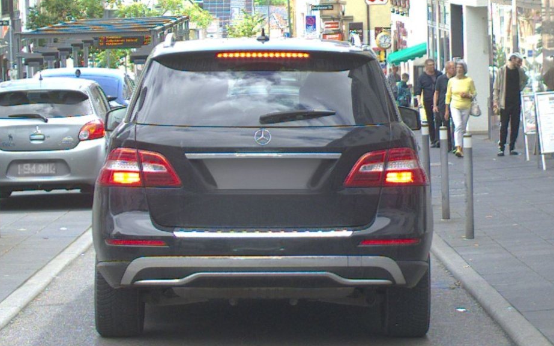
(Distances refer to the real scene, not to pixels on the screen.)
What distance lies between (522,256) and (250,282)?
6.43 m

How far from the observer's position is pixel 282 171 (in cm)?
1098

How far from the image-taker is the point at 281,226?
1094 centimetres

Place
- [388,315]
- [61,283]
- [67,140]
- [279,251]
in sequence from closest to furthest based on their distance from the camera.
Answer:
[279,251]
[388,315]
[61,283]
[67,140]

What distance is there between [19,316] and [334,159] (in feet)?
9.52

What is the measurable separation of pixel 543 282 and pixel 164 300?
12.9 ft

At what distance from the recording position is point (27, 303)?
13.7 m

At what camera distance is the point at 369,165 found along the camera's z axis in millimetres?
11040

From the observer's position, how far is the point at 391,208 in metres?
11.0

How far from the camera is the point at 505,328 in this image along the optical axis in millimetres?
12653

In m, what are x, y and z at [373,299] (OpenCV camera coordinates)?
(0.55, 0.72, 11.76)

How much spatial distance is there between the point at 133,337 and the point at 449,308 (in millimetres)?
2824

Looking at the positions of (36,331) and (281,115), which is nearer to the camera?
(281,115)

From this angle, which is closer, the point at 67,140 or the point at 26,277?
the point at 26,277

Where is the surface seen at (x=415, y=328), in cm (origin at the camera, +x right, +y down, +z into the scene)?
(77, 86, 1151)

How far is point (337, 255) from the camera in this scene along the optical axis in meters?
10.9

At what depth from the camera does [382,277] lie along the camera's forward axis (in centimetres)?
1088

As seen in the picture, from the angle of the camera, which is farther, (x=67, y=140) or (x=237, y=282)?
(x=67, y=140)

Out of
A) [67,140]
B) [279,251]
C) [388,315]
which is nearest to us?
[279,251]

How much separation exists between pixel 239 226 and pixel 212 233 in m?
0.15

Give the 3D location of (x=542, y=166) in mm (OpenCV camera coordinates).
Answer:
(3901, -95, 30221)

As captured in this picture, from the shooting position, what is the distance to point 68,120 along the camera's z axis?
2296 cm

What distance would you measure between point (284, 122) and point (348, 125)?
1.25 feet
